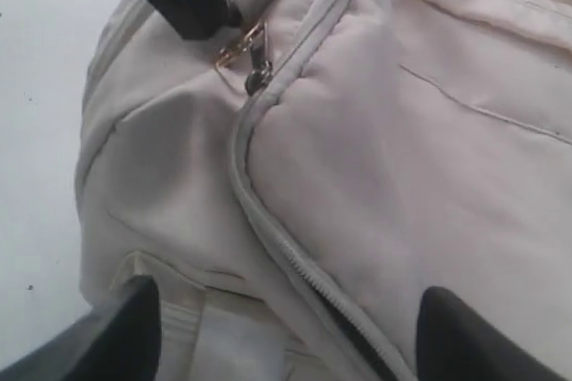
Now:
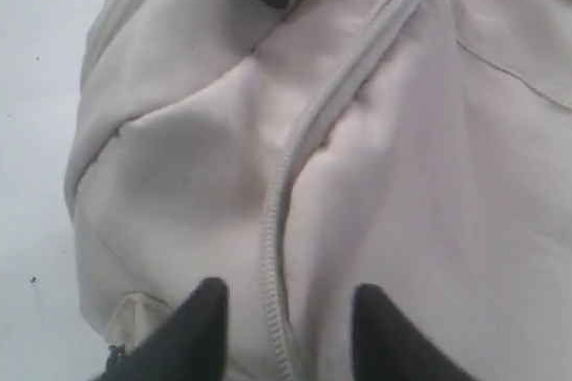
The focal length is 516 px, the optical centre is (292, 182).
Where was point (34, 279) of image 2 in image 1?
[30, 287]
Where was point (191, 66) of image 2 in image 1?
[167, 79]
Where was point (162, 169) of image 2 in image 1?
[148, 152]
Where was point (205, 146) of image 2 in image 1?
[179, 134]
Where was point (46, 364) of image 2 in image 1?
hidden
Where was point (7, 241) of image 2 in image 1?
[8, 256]
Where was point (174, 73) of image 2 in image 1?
[155, 84]
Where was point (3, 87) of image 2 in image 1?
[0, 125]
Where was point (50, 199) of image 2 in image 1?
[45, 217]
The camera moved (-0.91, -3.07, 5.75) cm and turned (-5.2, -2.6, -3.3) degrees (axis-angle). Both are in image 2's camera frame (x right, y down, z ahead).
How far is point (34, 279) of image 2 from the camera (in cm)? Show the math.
Same point in image 1: (30, 287)
Lens distortion: small
With the camera's turn undone = (30, 287) rotated by (5.2, 2.6, 3.3) degrees = (58, 223)
Shift in y = 223 − 279 = -56 px
Pixels from centre = 223 − 182 = 41 px
Depth = (focal length × move down − pixels from centre × move ahead) / shift = (516 × (-3.07) − 41 × 5.75) / (-56) = (-1584.12 − 235.75) / (-56) = -1819.87 / (-56) = 32.5 cm
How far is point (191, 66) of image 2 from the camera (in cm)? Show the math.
Same point in image 1: (167, 79)
Lens distortion: small
With the camera's turn undone = (167, 79) rotated by (5.2, 2.6, 3.3) degrees = (196, 24)
Shift in y = 24 − 66 = -42 px
Pixels from centre = 24 − 182 = -158 px
Depth = (focal length × move down − pixels from centre × move ahead) / shift = (516 × (-3.07) − (-158) × 5.75) / (-42) = (-1584.12 − (-908.5)) / (-42) = -675.62 / (-42) = 16.1 cm
